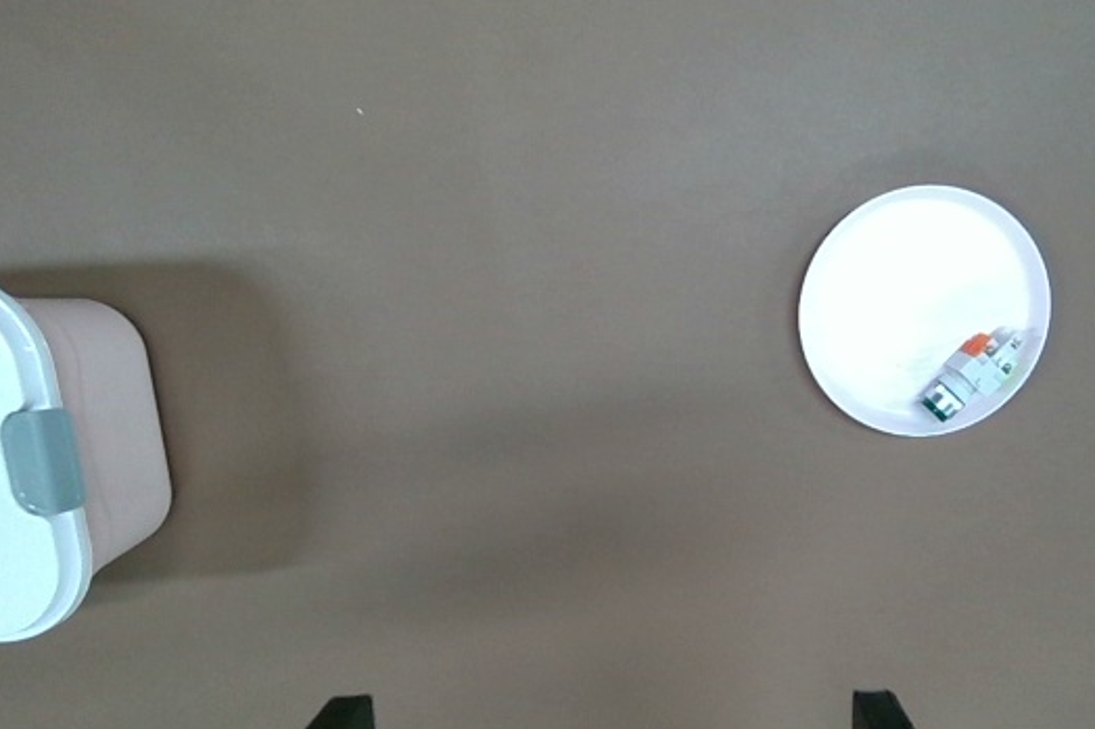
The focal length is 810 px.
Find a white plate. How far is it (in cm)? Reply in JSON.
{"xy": [928, 266], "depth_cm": 60.3}
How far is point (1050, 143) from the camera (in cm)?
58.8
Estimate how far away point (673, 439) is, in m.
0.64
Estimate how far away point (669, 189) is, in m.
0.60
